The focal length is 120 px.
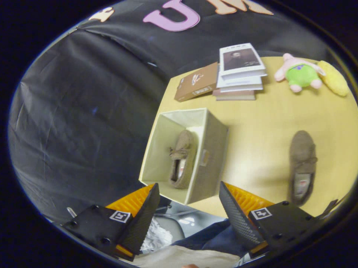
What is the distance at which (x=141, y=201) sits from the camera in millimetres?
95

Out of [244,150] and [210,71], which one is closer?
[244,150]

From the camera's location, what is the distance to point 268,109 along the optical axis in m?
0.335

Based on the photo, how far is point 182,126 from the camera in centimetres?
52.7

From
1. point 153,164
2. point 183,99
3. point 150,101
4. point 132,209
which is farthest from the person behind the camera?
point 150,101

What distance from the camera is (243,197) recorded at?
0.091 m

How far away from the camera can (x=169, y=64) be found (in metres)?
0.814

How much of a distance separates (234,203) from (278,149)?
1.024 ft

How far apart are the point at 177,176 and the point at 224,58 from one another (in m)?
0.593

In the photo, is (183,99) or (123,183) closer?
(183,99)

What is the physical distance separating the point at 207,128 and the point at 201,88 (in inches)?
11.42

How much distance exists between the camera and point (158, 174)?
1.376 feet

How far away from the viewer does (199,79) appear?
0.524m

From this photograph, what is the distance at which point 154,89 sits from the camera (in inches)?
36.21

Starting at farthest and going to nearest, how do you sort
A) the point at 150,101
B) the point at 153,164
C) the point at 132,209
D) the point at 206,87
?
1. the point at 150,101
2. the point at 206,87
3. the point at 153,164
4. the point at 132,209

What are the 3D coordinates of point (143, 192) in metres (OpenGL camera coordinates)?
(-0.041, -0.072, -0.116)

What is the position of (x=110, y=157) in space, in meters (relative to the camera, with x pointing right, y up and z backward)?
(-0.464, -0.172, -0.718)

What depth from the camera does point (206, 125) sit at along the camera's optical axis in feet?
0.941

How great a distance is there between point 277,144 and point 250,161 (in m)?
0.107

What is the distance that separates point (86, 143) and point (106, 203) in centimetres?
51.4

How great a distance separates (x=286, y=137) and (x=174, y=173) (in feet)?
1.374

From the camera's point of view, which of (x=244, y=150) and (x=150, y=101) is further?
(x=150, y=101)

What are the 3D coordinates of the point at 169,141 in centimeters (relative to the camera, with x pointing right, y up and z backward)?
(-3.7, -3.0, -47.4)
